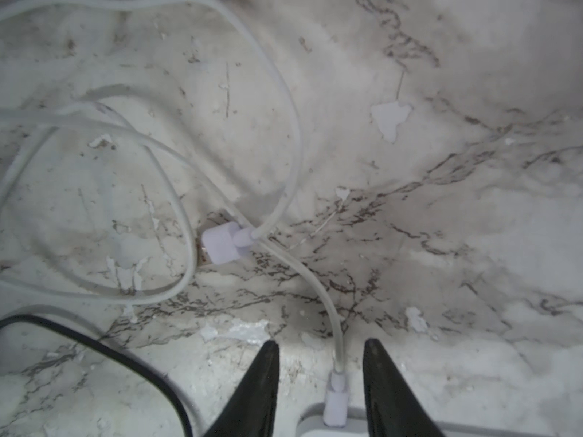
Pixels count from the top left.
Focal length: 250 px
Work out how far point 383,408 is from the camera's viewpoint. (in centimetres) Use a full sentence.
The camera is separated from point 383,408 by 7.0 centimeters.
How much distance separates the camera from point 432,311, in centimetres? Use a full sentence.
Measured from the camera, point 432,311 is 9.9 centimeters away.
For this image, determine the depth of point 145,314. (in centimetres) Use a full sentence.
The distance between the camera and point 145,314 comes out to 12.2 centimeters.
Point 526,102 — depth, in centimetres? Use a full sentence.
The distance from the camera to point 526,102 is 8.7 centimeters.
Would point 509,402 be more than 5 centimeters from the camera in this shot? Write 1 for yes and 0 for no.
1
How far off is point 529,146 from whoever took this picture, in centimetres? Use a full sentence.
Seen from the camera, point 529,146 lies at a depth of 8.8 centimeters.
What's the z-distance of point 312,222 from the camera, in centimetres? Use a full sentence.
Relative to the camera, point 312,222 sits at a depth of 10.5 centimeters.
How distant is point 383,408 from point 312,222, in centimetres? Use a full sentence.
Going straight from point 312,222 to point 383,408 covers 6.4 centimeters.
